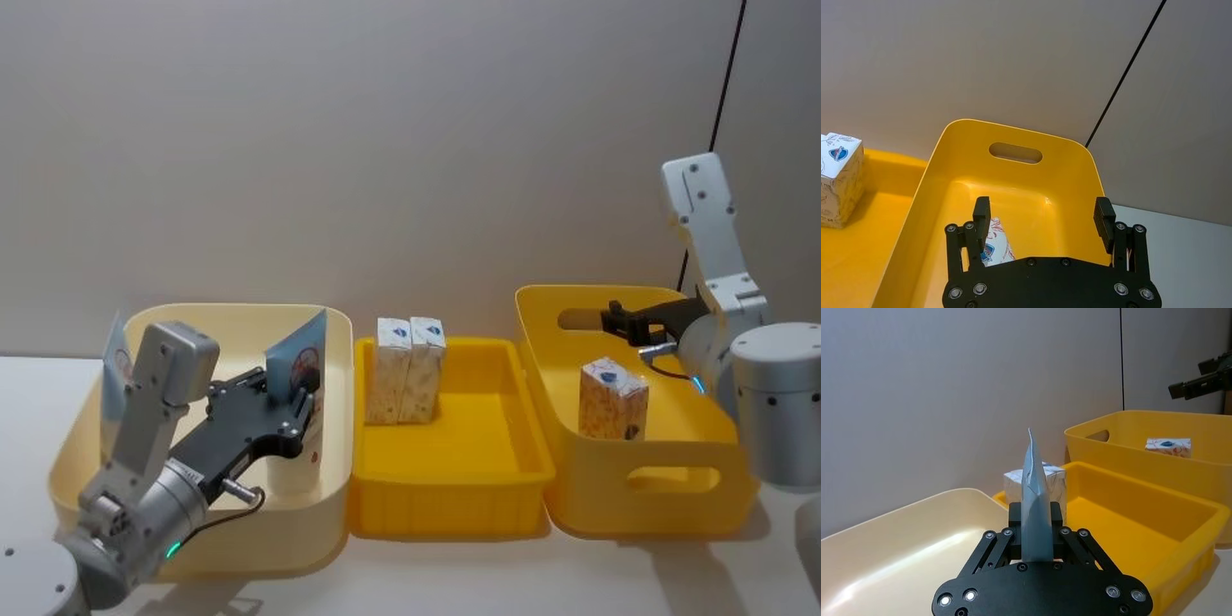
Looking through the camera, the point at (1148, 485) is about 338 mm away.
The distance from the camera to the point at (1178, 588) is 244 mm.
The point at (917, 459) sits 367 mm from the camera.
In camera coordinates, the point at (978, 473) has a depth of 423 mm.
